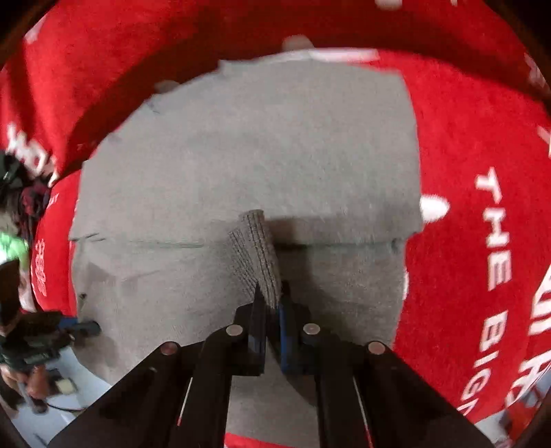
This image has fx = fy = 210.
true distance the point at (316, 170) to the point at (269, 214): 1.8in
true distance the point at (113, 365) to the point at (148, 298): 5.7in
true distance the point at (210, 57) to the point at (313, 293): 10.4in
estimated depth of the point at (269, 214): 5.8in
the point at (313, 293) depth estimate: 5.1in
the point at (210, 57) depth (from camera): 6.8in
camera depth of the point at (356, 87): 5.8in
